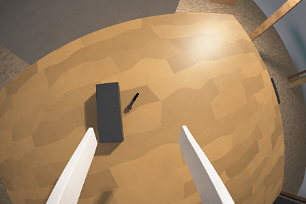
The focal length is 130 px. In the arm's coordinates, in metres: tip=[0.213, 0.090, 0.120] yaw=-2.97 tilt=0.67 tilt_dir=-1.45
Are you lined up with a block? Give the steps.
Block: at (109, 112)
Spot straight below the gripper: (135, 131)
Offset right in the picture ≈ -0.040 m
Offset up in the picture ≈ 0.030 m
Picture right, in the arm's axes = (cos(yaw), sin(yaw)) = (cos(-2.97), sin(-2.97)) = (-0.985, -0.171)
Picture up, in the arm's axes = (-sin(yaw), cos(yaw)) = (0.171, -0.985)
Move = offset right × picture right + offset up × picture up = -0.040 × (-0.985, -0.171) + 0.030 × (0.171, -0.985) = (0.045, -0.023) m
New position = tip + move = (0.213, 0.090) + (0.045, -0.023) = (0.258, 0.067) m
Length of the move = √(0.045² + (-0.023)²) = 0.051 m
Lined up (within 0.02 m)? 0.051 ≥ 0.02, so no
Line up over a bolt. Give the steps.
Bolt: at (133, 102)
Spot straight below the gripper: (135, 131)
Offset right in the picture ≈ -0.002 m
Offset up in the picture ≈ 0.051 m
Picture right, in the arm's axes = (cos(yaw), sin(yaw)) = (cos(-2.97), sin(-2.97)) = (-0.985, -0.171)
Picture up, in the arm's axes = (-sin(yaw), cos(yaw)) = (0.171, -0.985)
Move = offset right × picture right + offset up × picture up = -0.002 × (-0.985, -0.171) + 0.051 × (0.171, -0.985) = (0.011, -0.050) m
New position = tip + move = (0.213, 0.090) + (0.011, -0.050) = (0.224, 0.040) m
Length of the move = √(0.011² + (-0.050)²) = 0.051 m
Lined up before moving (within 0.02 m)? 0.051 ≥ 0.02, so no
